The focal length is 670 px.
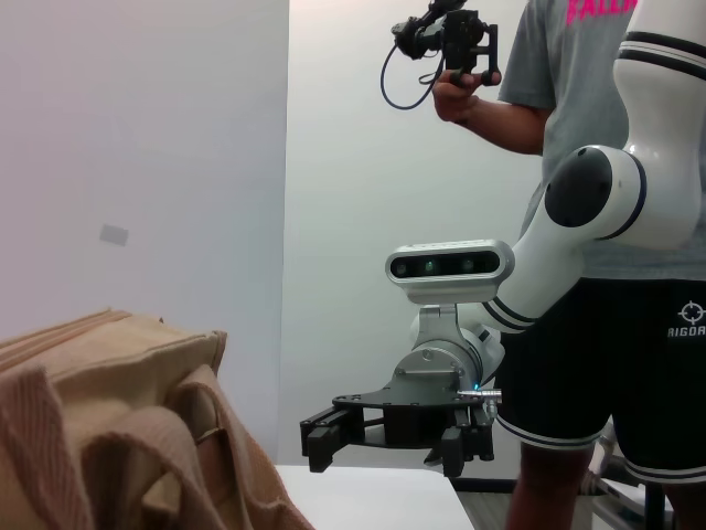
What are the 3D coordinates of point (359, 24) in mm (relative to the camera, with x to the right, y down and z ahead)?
(51, -941, 2615)

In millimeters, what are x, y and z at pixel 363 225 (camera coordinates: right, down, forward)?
(69, -164, 2599)

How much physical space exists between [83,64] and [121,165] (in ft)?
0.439

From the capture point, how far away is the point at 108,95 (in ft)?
2.835

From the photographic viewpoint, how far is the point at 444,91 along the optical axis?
1.068m

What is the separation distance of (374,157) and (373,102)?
21.5 cm

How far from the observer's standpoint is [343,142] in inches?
102.43

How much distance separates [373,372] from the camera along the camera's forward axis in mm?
2558

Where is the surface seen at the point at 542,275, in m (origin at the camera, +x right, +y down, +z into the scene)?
(0.194, 0.007, 0.666)

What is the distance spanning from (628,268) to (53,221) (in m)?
0.751

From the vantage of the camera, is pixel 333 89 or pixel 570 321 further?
pixel 333 89

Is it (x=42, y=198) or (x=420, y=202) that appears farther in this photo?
(x=420, y=202)

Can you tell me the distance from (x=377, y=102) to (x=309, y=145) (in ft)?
1.043

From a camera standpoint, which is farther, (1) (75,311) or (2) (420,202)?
(2) (420,202)

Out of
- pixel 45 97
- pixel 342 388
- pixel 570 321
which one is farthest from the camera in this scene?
pixel 342 388

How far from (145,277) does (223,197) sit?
14.5 centimetres

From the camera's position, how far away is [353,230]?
2594 millimetres

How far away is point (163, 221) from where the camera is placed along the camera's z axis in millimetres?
875

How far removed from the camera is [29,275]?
2.811ft

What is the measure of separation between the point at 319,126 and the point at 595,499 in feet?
5.250

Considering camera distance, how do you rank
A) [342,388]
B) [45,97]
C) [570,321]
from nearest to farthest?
[45,97] < [570,321] < [342,388]

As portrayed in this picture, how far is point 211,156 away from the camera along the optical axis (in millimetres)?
880

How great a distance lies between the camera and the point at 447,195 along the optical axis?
2.633 m
